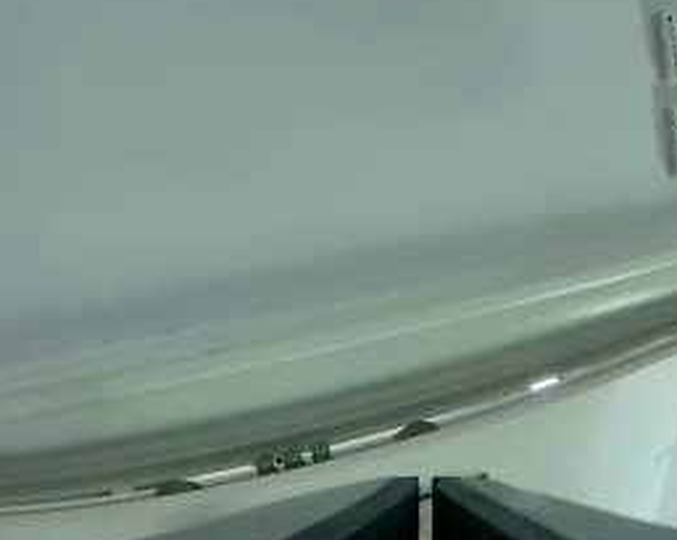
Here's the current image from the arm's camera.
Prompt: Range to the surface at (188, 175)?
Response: The scene depth at the surface at (188, 175) is 0.293m.

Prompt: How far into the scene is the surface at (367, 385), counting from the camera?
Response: Along the camera's viewing axis, the surface at (367, 385) is 0.318m out.

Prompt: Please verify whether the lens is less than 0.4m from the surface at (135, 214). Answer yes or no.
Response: yes

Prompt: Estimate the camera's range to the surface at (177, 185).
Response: Measured from the camera, the surface at (177, 185) is 0.294m away.

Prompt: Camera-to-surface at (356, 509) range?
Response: The range from the camera to the surface at (356, 509) is 0.084m.

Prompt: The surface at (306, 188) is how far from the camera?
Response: The surface at (306, 188) has a depth from the camera of 0.301m.

